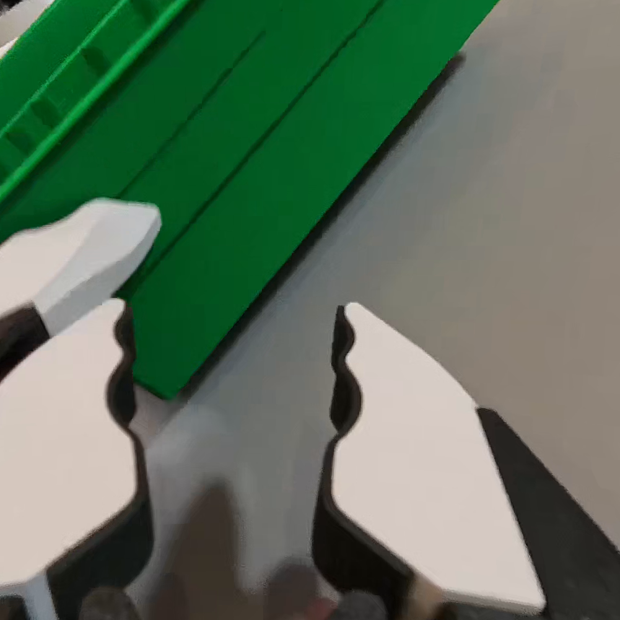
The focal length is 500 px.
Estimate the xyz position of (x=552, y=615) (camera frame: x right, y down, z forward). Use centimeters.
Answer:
(2.9, 3.7, 6.4)

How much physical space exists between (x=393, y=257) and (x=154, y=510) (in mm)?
155

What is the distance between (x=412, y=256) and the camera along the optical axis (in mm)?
233

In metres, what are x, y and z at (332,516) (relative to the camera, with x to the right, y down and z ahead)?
(0.003, 0.030, 0.072)

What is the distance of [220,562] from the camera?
187 mm

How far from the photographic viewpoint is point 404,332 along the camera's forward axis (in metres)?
0.214

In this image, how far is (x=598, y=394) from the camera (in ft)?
0.594

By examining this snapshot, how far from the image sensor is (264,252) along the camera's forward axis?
0.648ft

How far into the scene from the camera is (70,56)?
0.291 m

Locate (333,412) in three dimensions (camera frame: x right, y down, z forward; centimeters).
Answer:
(0.4, 2.3, 11.2)

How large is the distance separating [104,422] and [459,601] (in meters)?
0.059

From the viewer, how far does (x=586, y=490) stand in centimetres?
16.7

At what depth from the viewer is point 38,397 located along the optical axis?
0.279 feet

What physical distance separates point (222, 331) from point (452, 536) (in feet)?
0.455

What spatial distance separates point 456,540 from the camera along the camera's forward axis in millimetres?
71
